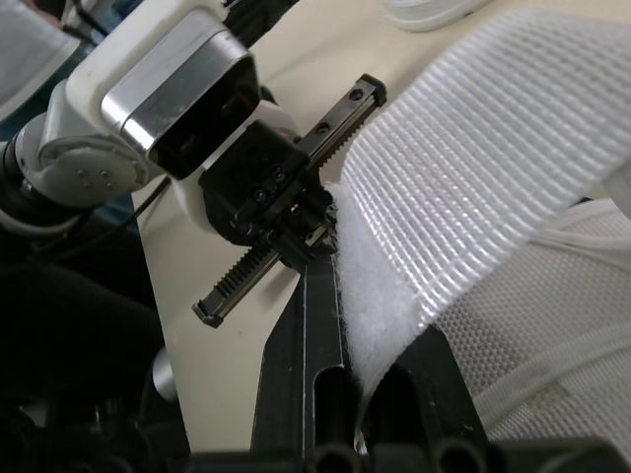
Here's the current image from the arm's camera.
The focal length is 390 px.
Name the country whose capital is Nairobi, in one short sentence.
Nairobi is the capital of Kenya.
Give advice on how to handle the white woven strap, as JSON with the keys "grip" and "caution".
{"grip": "pinch it firmly near its free end", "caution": "pull gently and keep it clear of the other gripper's rail"}
Depth-wise, the webbing strap seen at <472, 168> or point <445, 27>: which comes first? Answer in a sentence.
Depth-wise, of the webbing strap seen at <472, 168> and point <445, 27>, the nearer is the webbing strap seen at <472, 168>.
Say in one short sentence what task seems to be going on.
Two robot grippers seem to be handling a white fabric strap attached to a mesh item.
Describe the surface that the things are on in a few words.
A cream-coloured tabletop
Looking at this photo, what's the depth of point <146, 138>? Answer in a sentence.
From where the picture was taken, point <146, 138> is about 9.2cm away.
